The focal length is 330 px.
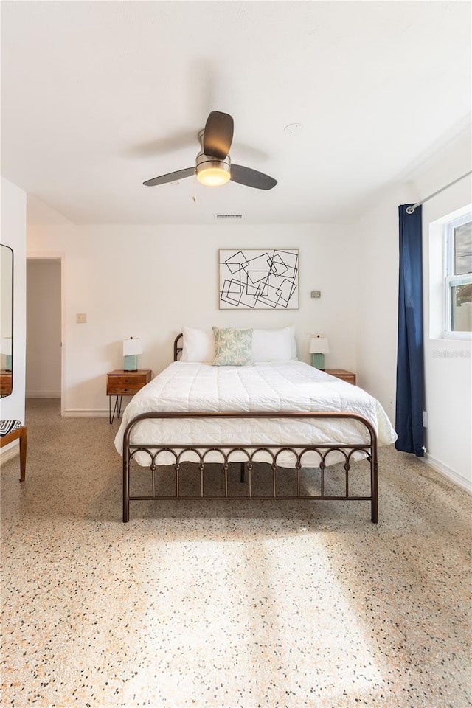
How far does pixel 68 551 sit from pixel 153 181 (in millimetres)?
2312

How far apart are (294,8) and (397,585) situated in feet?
8.08

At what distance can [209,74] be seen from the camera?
1.67m

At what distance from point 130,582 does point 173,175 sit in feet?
7.70

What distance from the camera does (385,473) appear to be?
8.57 feet

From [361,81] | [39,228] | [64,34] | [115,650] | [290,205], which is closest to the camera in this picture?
[115,650]

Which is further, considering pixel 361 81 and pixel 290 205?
pixel 290 205

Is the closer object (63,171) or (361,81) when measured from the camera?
(361,81)

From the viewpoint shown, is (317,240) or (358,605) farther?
(317,240)

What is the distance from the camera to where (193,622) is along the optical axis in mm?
1266

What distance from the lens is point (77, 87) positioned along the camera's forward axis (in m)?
1.77

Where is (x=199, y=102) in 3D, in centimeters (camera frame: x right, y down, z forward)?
(-21, -143, 188)

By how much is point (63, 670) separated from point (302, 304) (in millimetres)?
3915

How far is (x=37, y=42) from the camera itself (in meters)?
1.49

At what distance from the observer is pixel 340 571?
5.03ft

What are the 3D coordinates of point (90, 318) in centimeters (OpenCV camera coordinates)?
(-191, -47, 432)

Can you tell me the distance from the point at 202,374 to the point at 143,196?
74.9 inches

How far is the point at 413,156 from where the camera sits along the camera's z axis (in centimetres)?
252

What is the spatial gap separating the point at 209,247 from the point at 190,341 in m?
1.30

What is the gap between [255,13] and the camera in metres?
1.35

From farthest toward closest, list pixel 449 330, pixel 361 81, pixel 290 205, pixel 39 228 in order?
pixel 39 228 > pixel 290 205 > pixel 449 330 > pixel 361 81

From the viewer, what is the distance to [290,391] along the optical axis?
2.09m

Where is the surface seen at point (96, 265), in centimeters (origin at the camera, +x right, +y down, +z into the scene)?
(-181, -114, 428)
